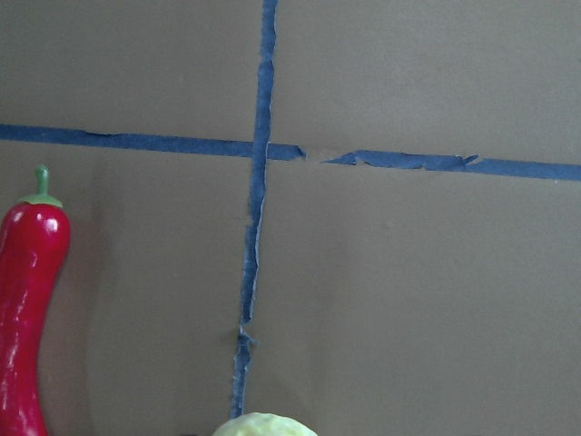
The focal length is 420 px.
the depth at the spot at 98,384, in cm?
around 24.3cm

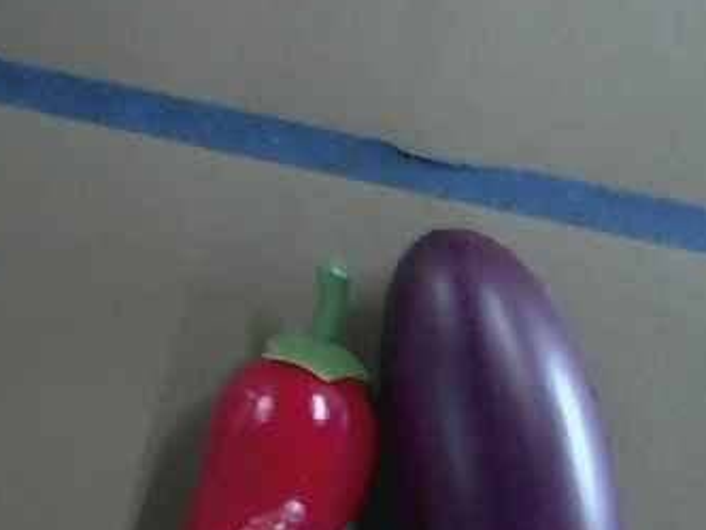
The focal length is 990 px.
the depth at the spot at 377,405, in cm?
around 20.1cm

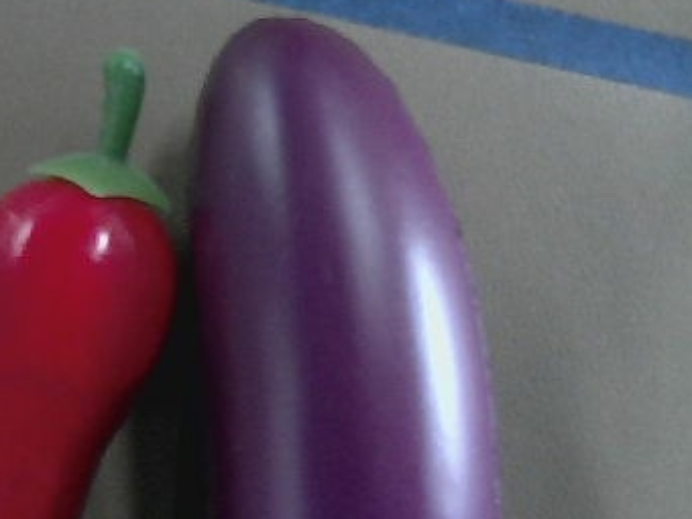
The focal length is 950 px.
the depth at the spot at 491,29, in cm?
around 16.9cm

